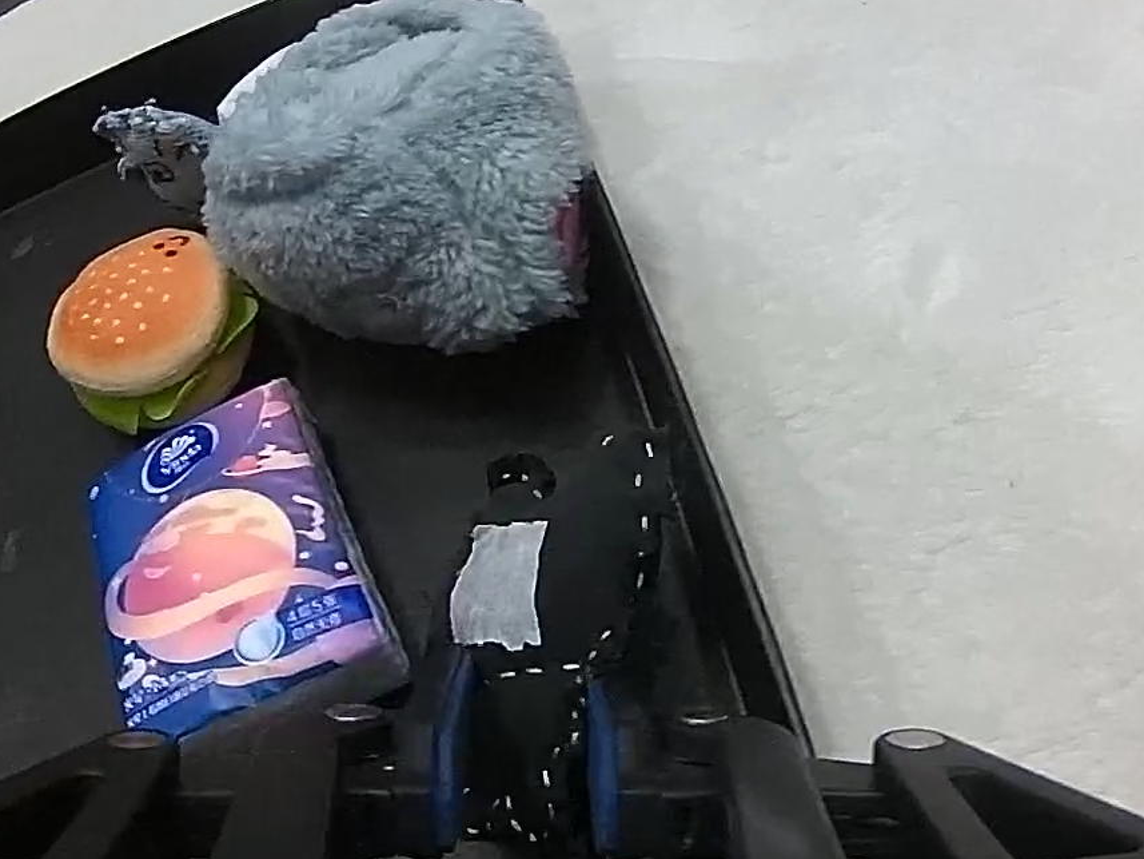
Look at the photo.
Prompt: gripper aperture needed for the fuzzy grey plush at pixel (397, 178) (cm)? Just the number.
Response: 7.1

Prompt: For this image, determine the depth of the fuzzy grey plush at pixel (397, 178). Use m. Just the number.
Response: 0.160

